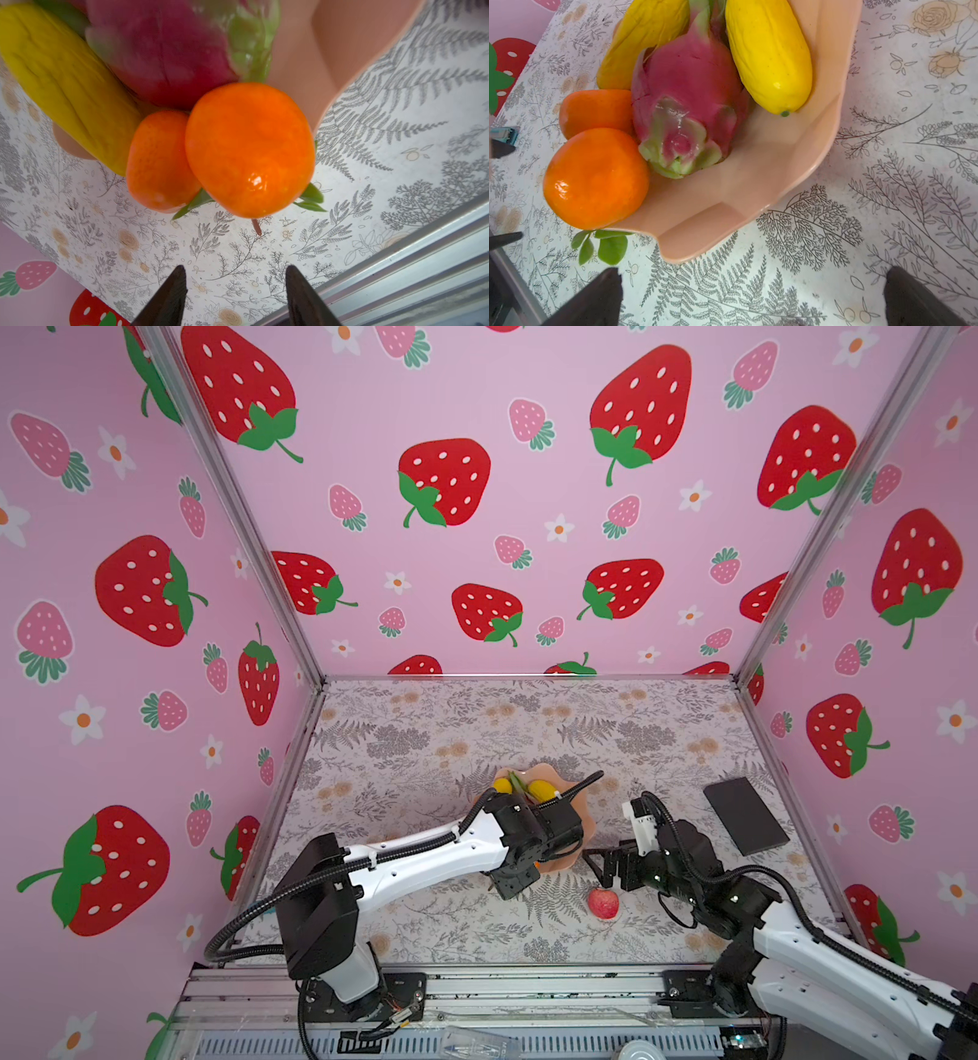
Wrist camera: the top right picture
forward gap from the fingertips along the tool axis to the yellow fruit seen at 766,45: 12 centimetres.
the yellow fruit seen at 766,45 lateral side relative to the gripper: Right.
